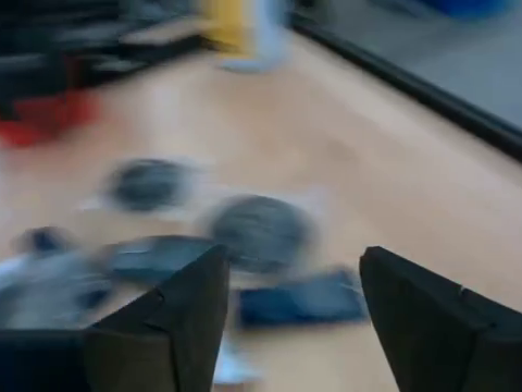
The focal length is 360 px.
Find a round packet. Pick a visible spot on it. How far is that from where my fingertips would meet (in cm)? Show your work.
Where the fingertips would meet: at (294, 260), depth ≈ 10.9 cm
Round packet: at (258, 231), depth ≈ 30.3 cm
Ahead = object depth - fingertip depth = 30.3 - 10.9 = 19.4 cm
Right of the fingertips ≈ -1.2 cm
Down from the fingertips ≈ 0.8 cm
Distance = √(ahead² + right² + down²) = √(19.4² + (-1.2)² + 0.8²) = 19.5 cm
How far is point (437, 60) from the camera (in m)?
2.13
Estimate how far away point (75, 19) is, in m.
0.24
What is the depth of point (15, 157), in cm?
49.4
